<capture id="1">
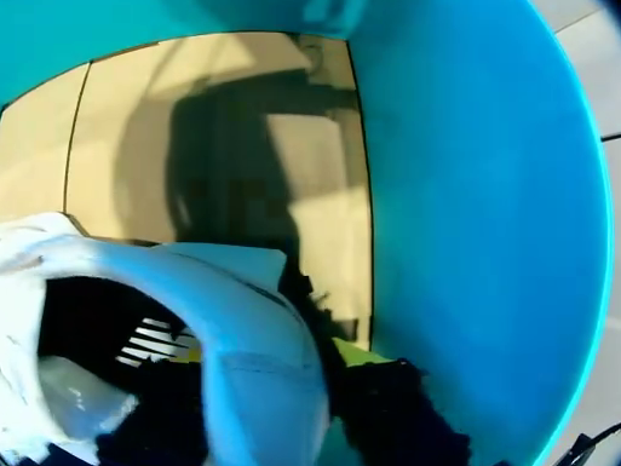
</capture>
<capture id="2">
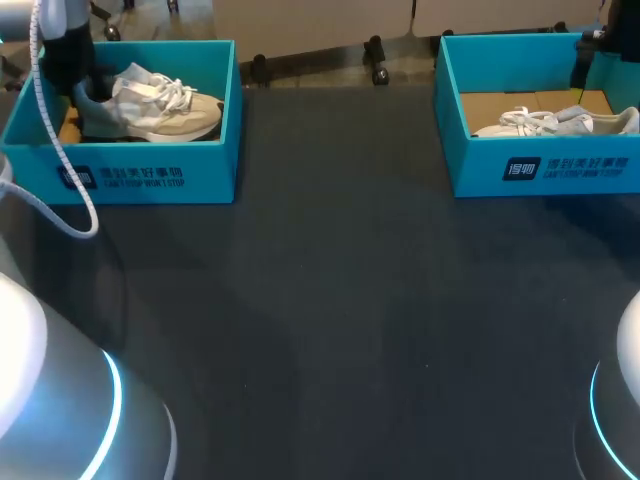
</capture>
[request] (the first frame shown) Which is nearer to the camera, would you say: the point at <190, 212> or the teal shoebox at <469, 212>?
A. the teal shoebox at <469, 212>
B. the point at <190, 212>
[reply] A
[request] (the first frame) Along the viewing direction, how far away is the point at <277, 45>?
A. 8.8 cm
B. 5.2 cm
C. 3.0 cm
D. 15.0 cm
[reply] D
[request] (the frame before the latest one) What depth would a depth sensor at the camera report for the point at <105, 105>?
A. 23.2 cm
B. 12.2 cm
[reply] B
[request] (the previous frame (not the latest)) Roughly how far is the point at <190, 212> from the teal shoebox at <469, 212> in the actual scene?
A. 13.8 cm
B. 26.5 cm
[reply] A
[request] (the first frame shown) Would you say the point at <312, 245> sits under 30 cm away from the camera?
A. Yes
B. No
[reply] A
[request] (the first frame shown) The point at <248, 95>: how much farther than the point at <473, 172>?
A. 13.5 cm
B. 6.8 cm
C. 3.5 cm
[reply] B
